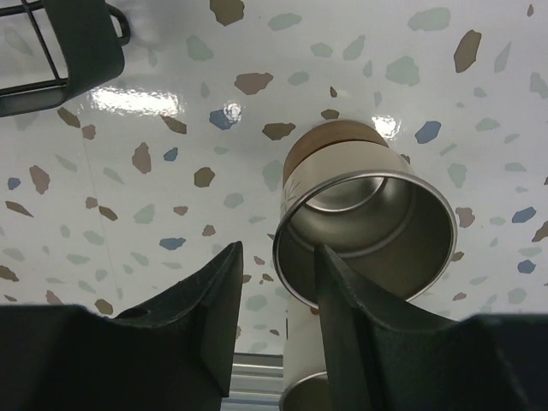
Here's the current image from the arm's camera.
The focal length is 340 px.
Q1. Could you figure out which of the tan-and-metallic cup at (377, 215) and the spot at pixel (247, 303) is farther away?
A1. the spot at pixel (247, 303)

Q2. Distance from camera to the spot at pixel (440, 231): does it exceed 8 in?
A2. no

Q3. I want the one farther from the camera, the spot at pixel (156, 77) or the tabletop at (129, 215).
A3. the tabletop at (129, 215)

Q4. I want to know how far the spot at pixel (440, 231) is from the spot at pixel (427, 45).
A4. approx. 4.0 in

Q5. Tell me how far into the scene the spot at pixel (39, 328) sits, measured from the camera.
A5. approx. 1.3 in

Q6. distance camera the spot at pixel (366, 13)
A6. approx. 6.6 in

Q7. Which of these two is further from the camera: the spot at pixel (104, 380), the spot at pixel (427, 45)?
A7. the spot at pixel (427, 45)

